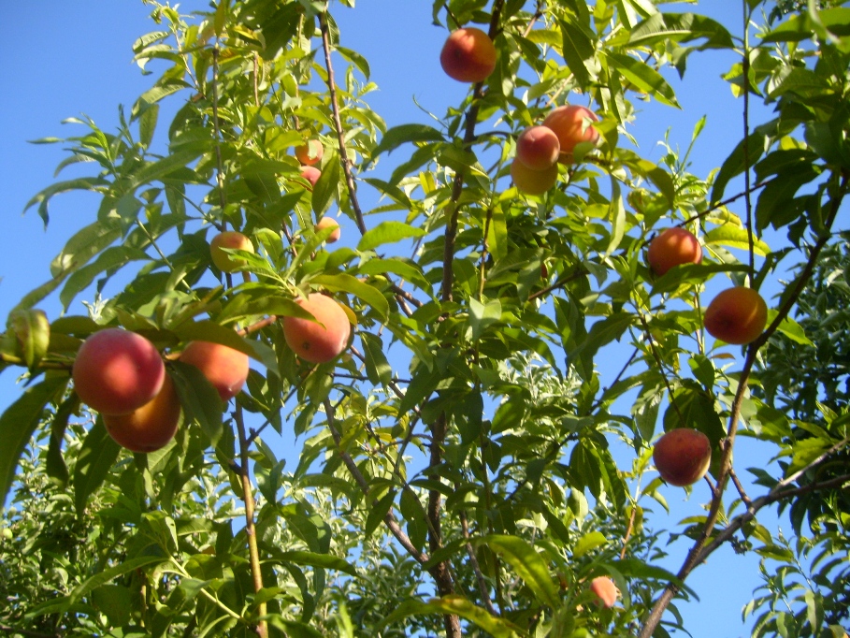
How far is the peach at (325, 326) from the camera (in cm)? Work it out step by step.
Edges: (316, 293), (316, 363)
Actual span ≈ 6.8 cm
Span in pixels = 363 - 293 = 70 px
Focal length ≈ 860 px
Depth = focal length * actual span / span in pixels = 860 * 6.8 / 70 = 83.5 cm
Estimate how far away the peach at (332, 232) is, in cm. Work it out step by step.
Edges: (320, 219), (338, 240)
Actual span ≈ 6.6 cm
Span in pixels = sqrt((338 - 320)^2 + (240 - 219)^2) = 28 px
Depth = focal length * actual span / span in pixels = 860 * 6.6 / 28 = 202.7 cm
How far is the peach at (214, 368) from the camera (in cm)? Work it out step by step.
Edges: (190, 342), (241, 389)
Actual span ≈ 6.6 cm
Span in pixels = sqrt((241 - 190)^2 + (389 - 342)^2) = 69 px
Depth = focal length * actual span / span in pixels = 860 * 6.6 / 69 = 82.3 cm
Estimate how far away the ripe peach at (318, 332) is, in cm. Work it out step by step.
Edges: (317, 292), (317, 363)
Actual span ≈ 6.8 cm
Span in pixels = 363 - 292 = 71 px
Depth = focal length * actual span / span in pixels = 860 * 6.8 / 71 = 82.4 cm
